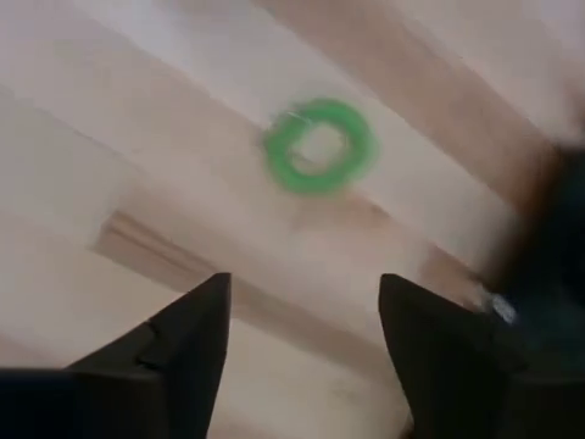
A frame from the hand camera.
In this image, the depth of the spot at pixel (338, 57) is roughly nineteen centimetres.
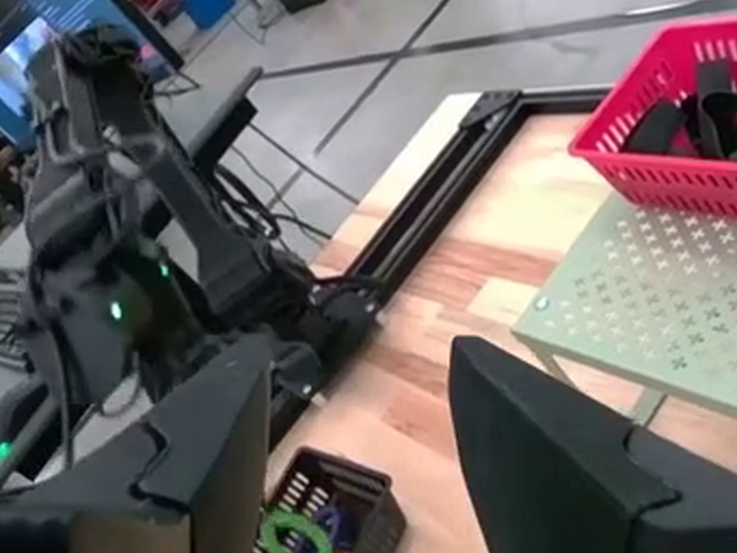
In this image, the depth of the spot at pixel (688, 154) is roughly forty-one centimetres.
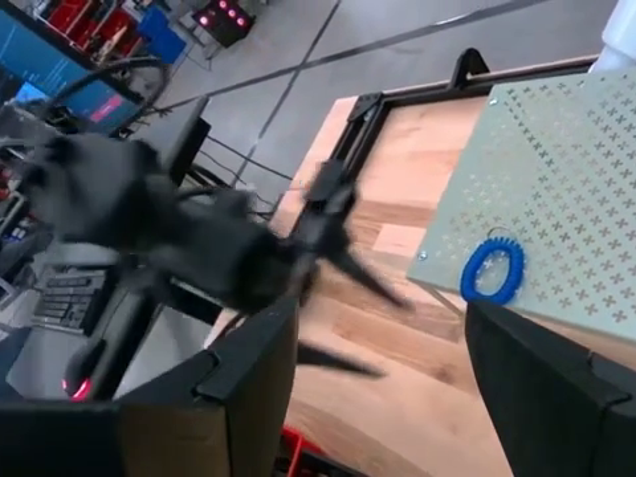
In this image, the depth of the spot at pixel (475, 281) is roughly thirty-three centimetres.
